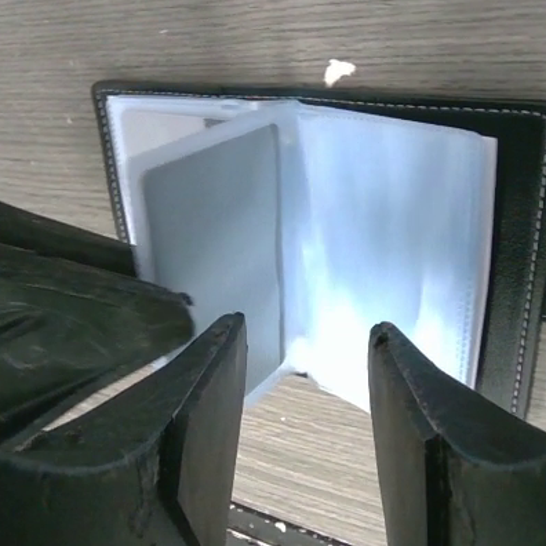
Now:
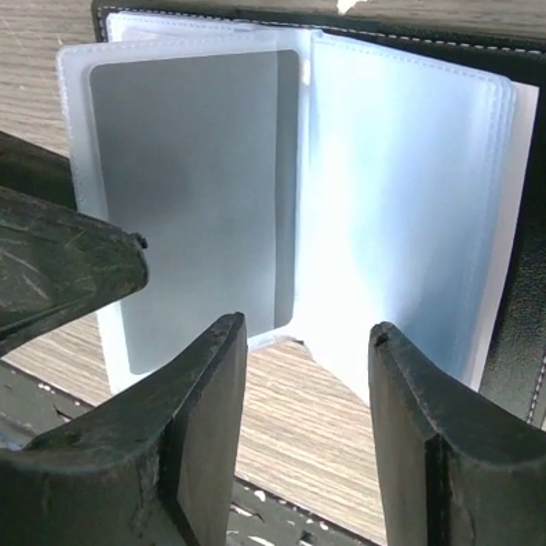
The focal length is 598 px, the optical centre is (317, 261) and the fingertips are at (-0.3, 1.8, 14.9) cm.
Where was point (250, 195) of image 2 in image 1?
[259, 250]
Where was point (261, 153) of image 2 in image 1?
[267, 214]
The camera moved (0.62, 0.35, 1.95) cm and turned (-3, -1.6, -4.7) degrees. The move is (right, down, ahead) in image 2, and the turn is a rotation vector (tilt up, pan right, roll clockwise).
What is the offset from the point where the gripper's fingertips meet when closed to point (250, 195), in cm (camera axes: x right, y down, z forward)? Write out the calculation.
In image 1: (259, 250)
Lens distortion: small
Without the rotation = (259, 250) rotated by (3, 1.6, 4.7) degrees = (278, 215)
Parallax in x = 278 - 250 = 28 px
Pixels from centre = 278 - 317 = -39 px
Depth = (focal length × move right - pixels from centre × move ahead) / parallax = (598 × 0.62 - (-39) × 1.95) / 28 = (370.76 - (-76.05)) / 28 = 446.81 / 28 = 16.0 cm
Right of the camera = (x - centre x) × depth / focal length = (250 - 317) × 16.0 / 598 = -1.8 cm
Down from the camera = (y - centre y) × depth / focal length = (195 - 261) × 16.0 / 598 = -1.8 cm
From the fingertips = (right, down, depth) - fingertips = (-1.8, -1.8, 16.0) - (-0.3, 1.8, 14.9) = (-1.5, -3.6, 1.1) cm
Would the fingertips close on that exact spot? no
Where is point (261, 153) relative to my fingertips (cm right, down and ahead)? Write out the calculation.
In image 1: (267, 214)
Lens distortion: small
Without the rotation = (267, 214) rotated by (3, 1.6, 4.7) degrees = (289, 179)
Parallax in x = 289 - 261 = 28 px
Pixels from centre = 289 - 317 = -28 px
Depth = (focal length × move right - pixels from centre × move ahead) / parallax = (598 × 0.62 - (-28) × 1.95) / 28 = (370.76 - (-54.6)) / 28 = 425.36 / 28 = 15.2 cm
Right of the camera = (x - centre x) × depth / focal length = (261 - 317) × 15.2 / 598 = -1.4 cm
Down from the camera = (y - centre y) × depth / focal length = (153 - 261) × 15.2 / 598 = -2.7 cm
From the fingertips = (right, down, depth) - fingertips = (-1.4, -2.7, 15.2) - (-0.3, 1.8, 14.9) = (-1.1, -4.5, 0.3) cm
Would the fingertips close on that exact spot? no
